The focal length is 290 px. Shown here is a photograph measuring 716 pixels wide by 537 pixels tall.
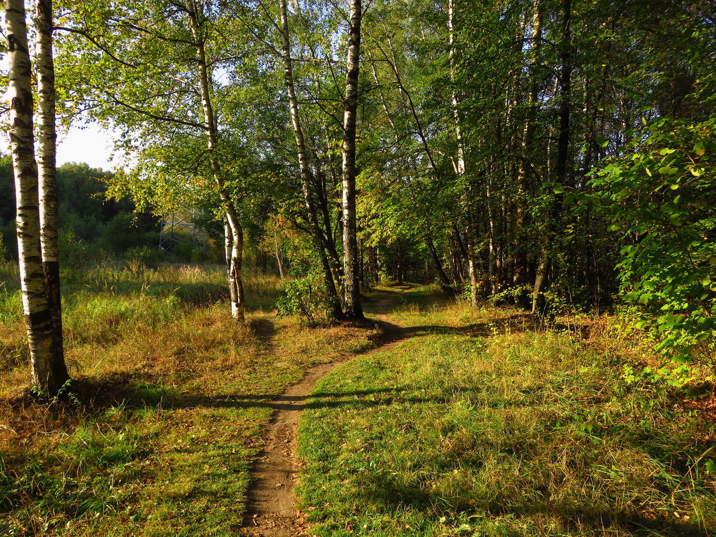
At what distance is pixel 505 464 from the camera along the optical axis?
331cm

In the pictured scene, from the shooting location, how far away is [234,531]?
2.86 metres

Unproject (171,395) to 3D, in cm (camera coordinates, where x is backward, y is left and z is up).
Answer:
(-547, 347, -236)

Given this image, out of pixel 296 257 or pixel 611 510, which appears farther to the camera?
pixel 296 257

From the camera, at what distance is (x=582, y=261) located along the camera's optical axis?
40.8 feet

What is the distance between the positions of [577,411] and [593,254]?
10116 mm

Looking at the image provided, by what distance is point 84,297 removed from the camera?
379 inches

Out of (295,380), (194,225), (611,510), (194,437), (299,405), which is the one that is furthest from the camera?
(194,225)

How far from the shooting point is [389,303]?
1670cm

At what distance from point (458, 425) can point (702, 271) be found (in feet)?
10.6

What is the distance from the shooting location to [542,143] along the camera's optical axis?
9562 millimetres

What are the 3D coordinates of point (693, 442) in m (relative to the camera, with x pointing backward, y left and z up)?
(-3.38, -3.85, -1.99)

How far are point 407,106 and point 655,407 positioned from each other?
13678 millimetres

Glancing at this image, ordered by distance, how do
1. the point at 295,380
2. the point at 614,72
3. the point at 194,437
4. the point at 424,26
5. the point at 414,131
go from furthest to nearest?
the point at 424,26
the point at 414,131
the point at 614,72
the point at 295,380
the point at 194,437

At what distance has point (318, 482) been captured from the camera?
349cm

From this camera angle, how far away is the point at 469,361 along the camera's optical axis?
6555mm

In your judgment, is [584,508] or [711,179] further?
[711,179]

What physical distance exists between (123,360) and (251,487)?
494 centimetres

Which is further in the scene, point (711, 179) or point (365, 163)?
point (365, 163)

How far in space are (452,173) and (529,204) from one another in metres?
6.46

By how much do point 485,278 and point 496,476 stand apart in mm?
10812

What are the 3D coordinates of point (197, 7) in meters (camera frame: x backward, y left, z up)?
(-8.62, 4.71, 7.65)

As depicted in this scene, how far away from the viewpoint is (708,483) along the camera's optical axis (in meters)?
2.89
